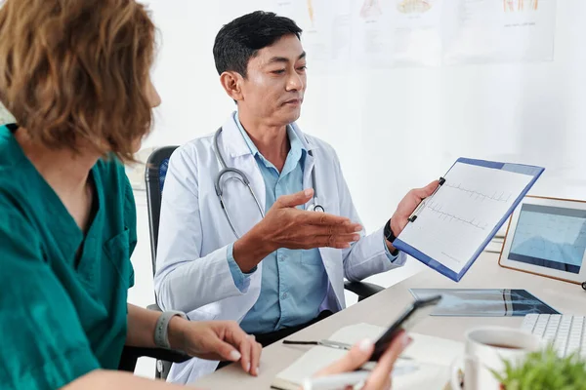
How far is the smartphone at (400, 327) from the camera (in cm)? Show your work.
Edge pixels: (368, 362), (437, 294)
Physical size across the line of sight ~ 10.9 cm
Apparent size = sqrt((437 - 368)**2 + (362 - 294)**2) = 97 px
Focal length ~ 580 px
Distance = focal length * physical size / apparent size = 580 * 10.9 / 97 = 65.2 cm
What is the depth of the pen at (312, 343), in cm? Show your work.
Edge pixels: (283, 340), (351, 346)
Physical size across the line of sight ~ 12.1 cm
Apparent size = sqrt((351 - 283)**2 + (346 - 340)**2) = 68 px
Distance = focal length * physical size / apparent size = 580 * 12.1 / 68 = 103.2 cm
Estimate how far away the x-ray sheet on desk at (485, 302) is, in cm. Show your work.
Edge pixels: (410, 289), (559, 313)
Physical size across the line of sight ~ 33.9 cm
Apparent size = sqrt((559 - 410)**2 + (313 - 289)**2) = 151 px
Distance = focal length * physical size / apparent size = 580 * 33.9 / 151 = 130.2 cm
